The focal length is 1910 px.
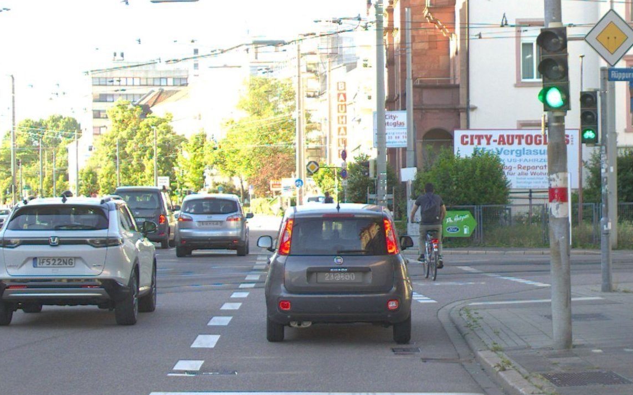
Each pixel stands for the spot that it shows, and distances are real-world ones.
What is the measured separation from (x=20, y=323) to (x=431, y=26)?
5619 centimetres

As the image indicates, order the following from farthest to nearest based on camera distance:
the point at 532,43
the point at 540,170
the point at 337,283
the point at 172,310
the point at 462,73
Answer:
the point at 462,73 → the point at 532,43 → the point at 540,170 → the point at 172,310 → the point at 337,283

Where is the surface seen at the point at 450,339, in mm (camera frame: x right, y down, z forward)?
(1504, 1583, 21344)

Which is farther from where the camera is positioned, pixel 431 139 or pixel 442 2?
pixel 442 2

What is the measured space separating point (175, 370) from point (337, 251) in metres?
3.13

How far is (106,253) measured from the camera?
72.4ft

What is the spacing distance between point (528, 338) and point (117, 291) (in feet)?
16.0

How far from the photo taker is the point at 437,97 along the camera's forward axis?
72.7 meters

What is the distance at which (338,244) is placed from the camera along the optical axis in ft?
67.5

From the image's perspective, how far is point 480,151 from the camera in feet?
215

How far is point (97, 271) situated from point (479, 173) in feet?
113

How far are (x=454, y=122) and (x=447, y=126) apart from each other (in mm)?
356

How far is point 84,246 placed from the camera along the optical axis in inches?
868

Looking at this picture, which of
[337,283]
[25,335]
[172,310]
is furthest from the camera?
[172,310]

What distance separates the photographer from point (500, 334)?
843 inches

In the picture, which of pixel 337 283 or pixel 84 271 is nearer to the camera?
pixel 337 283

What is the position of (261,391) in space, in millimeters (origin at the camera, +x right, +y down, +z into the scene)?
(-464, 1623, 16074)

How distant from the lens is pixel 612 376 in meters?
16.1

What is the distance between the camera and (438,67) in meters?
77.8

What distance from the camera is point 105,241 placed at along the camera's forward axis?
2215 centimetres

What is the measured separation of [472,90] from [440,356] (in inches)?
2114

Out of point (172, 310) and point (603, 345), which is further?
point (172, 310)

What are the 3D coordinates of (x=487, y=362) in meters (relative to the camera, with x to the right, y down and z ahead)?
(1.73, 1.66, 19.28)
